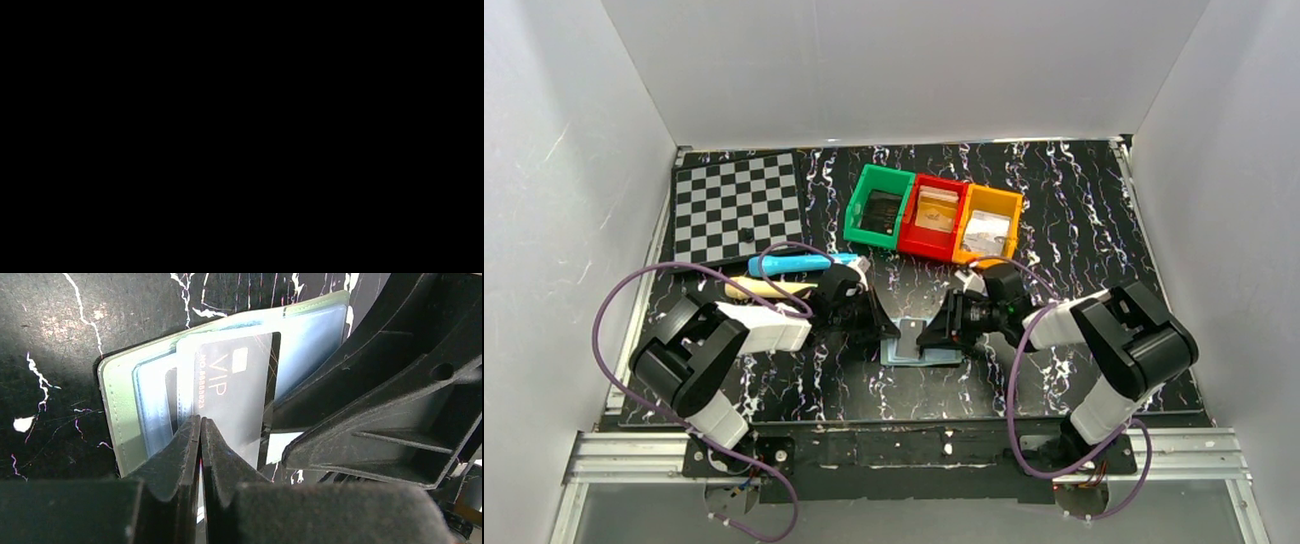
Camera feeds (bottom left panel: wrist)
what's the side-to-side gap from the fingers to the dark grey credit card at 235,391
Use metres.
Looks like 0.017 metres to the right.

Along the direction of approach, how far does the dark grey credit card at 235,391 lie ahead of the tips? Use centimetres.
Something like 1.8 centimetres.

